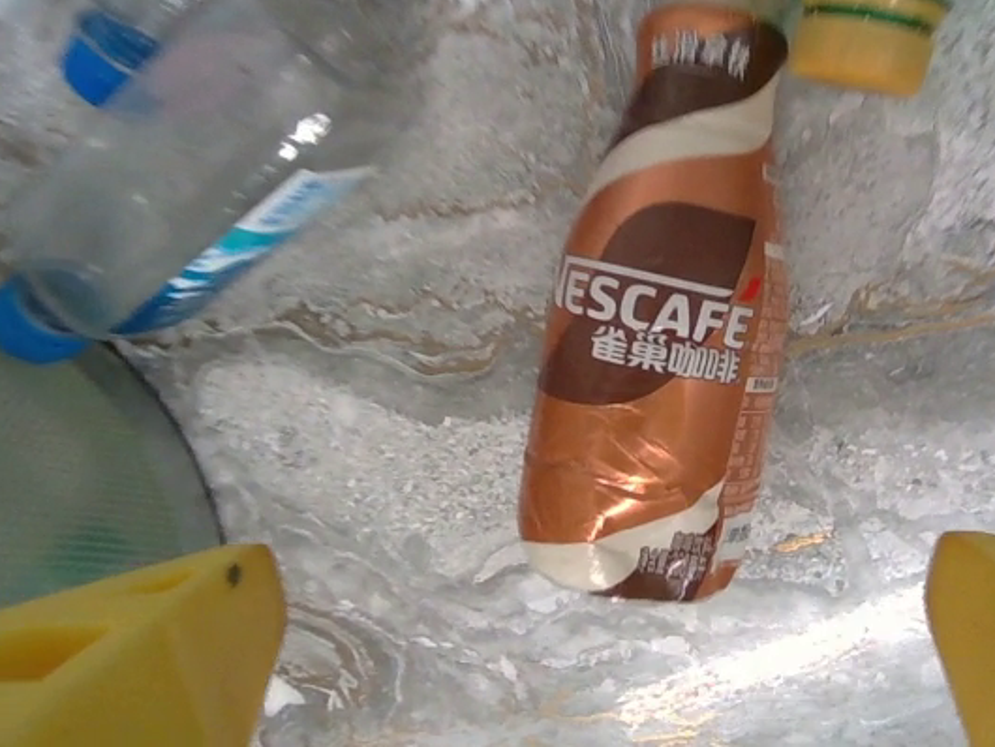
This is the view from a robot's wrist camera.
In image terms, is the brown bottle at pixel (654,355) left of the end effector?
Answer: No.
In the direction the gripper is pointing, how far off is the brown bottle at pixel (654,355)?
Answer: Approximately 6.7cm.
